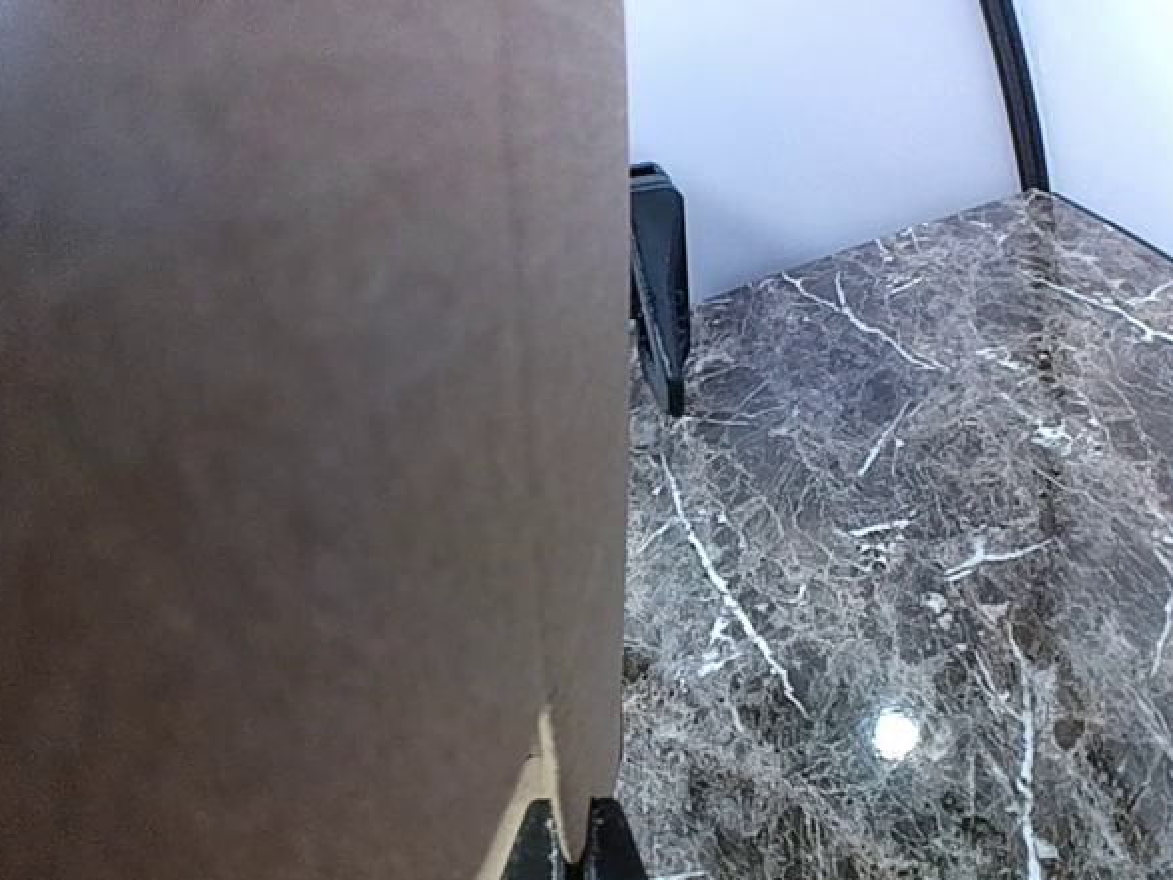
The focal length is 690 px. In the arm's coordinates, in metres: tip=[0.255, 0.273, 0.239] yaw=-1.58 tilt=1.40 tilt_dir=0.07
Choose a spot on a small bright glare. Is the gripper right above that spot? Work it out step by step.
Small bright glare: pixel (896, 733)
Where the gripper would land: below the image
Error right in the image: about 0.072 m
Error up in the image: about 0.123 m
Image right, in the arm's axes = (cos(yaw), sin(yaw)) = (cos(-1.58), sin(-1.58)) = (-0.009, -1.000)
Image up, in the arm's axes = (-sin(yaw), cos(yaw)) = (1.000, -0.009)
Move = error right * image right + error up * image up = 0.072 * (-0.009, -1.000) + 0.123 * (1.000, -0.009) = (0.122, -0.073) m
Goal = tip + move = (0.255, 0.273) + (0.122, -0.073) = (0.377, 0.200) m
Length of the move = sqrt(0.122^2 + (-0.073)^2) = 0.142 m
Lined up (within 0.02 m)? 0.142 >= 0.02, so no
